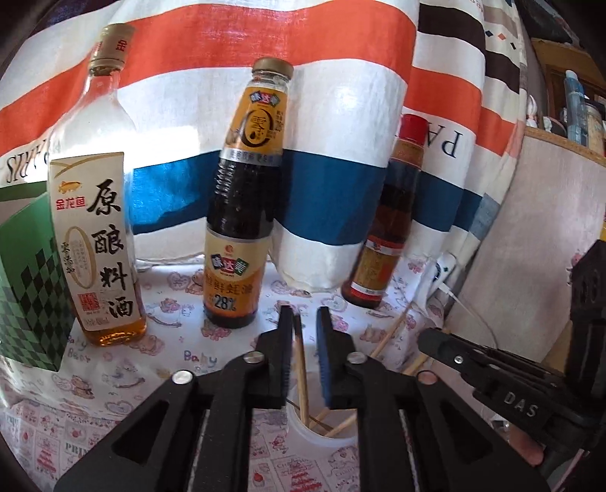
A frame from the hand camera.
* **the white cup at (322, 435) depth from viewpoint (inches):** 6.6
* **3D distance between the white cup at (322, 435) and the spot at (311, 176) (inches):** 8.9
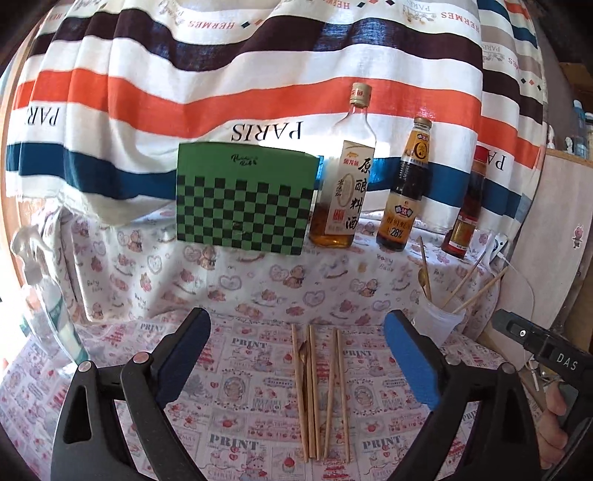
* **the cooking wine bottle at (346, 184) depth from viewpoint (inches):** 12.0
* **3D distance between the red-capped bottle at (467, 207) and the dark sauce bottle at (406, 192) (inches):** 7.1
